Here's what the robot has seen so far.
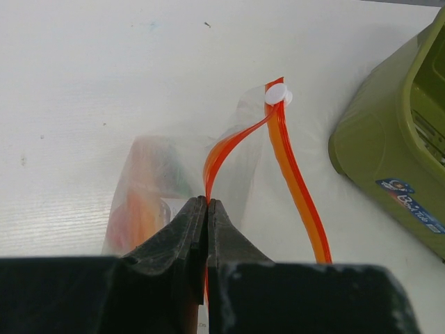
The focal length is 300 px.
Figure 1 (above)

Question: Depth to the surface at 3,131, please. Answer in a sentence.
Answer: The surface at 3,131 has a depth from the camera of 0.352 meters.

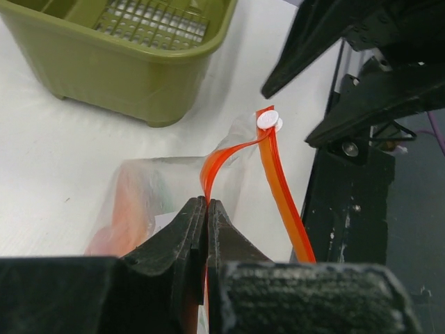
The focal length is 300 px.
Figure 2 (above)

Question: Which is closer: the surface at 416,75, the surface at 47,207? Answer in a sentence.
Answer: Of the surface at 416,75 and the surface at 47,207, nearest the camera position is the surface at 416,75.

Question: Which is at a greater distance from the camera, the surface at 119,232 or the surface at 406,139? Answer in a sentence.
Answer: Seen from the camera, of the surface at 119,232 and the surface at 406,139 the further one is the surface at 406,139.

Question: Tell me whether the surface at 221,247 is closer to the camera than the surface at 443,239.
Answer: Yes

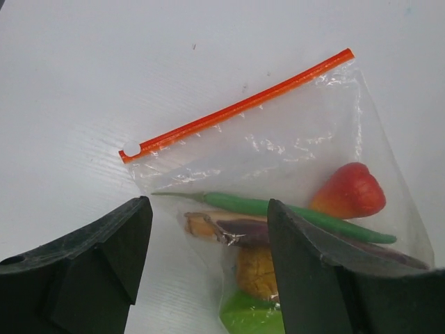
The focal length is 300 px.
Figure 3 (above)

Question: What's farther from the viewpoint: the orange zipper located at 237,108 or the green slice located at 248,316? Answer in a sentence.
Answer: Of the orange zipper located at 237,108 and the green slice located at 248,316, the one with the larger depth is the orange zipper.

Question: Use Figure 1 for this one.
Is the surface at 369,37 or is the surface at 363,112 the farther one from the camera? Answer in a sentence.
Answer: As for the surface at 369,37 and the surface at 363,112, the farther away is the surface at 369,37.

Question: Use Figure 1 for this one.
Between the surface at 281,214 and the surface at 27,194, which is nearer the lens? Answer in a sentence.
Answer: Of the two, the surface at 27,194 and the surface at 281,214, the one nearest the camera is the surface at 27,194.

